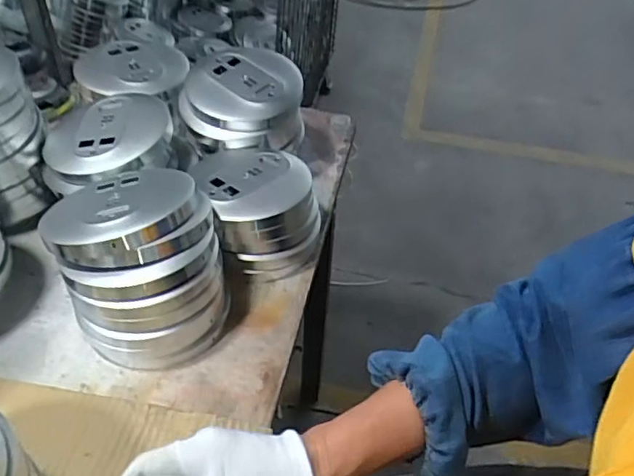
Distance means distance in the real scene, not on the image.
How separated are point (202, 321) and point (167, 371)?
55 mm

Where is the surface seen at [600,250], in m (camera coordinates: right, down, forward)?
(0.174, 0.007, 0.350)

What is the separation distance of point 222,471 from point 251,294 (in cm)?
27.1

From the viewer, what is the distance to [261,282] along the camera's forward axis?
597 mm

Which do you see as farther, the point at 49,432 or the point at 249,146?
the point at 249,146

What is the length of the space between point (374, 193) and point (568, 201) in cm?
63.3

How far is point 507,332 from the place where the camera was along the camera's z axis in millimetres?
386

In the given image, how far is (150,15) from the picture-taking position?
1.385 metres

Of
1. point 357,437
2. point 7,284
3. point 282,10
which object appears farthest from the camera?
point 282,10

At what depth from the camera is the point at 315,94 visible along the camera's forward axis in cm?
216.6

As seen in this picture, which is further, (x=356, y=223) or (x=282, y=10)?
(x=356, y=223)

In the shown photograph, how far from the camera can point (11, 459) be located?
358 millimetres

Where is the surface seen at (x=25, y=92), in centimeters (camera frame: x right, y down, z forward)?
(-30.5, -15.3, 59.6)

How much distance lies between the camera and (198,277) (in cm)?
50.1

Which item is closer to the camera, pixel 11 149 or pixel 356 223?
pixel 11 149

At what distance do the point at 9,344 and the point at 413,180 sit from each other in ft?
4.813

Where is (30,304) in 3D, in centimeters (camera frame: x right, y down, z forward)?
(-27.9, 6.5, 55.5)

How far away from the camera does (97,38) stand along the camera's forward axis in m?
1.360

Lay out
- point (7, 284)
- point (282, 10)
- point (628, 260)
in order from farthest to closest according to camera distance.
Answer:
point (282, 10), point (7, 284), point (628, 260)

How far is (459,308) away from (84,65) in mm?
1110

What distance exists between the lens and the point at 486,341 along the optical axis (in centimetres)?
39.1

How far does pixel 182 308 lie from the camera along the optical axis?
1.622 feet

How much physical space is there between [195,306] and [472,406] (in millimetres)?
253
